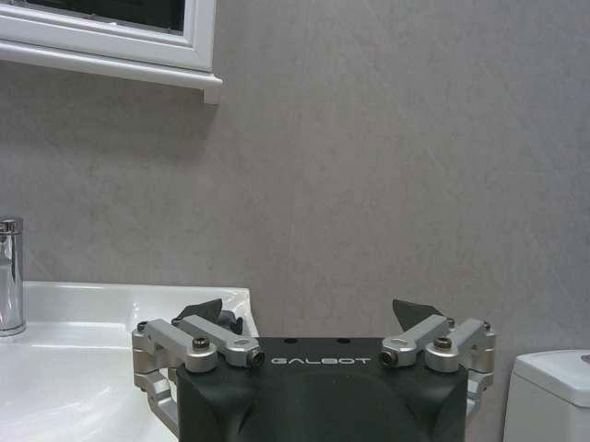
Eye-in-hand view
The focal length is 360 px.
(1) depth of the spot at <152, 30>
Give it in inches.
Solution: The depth is 23.6 inches.
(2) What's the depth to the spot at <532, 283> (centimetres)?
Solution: The spot at <532, 283> sits about 89.3 centimetres away.
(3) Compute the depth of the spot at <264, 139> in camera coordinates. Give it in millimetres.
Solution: Approximately 730 millimetres.
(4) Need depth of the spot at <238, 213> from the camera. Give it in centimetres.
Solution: About 73.0 centimetres.
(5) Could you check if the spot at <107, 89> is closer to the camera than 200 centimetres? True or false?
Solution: true
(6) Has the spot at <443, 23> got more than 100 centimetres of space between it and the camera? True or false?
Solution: false
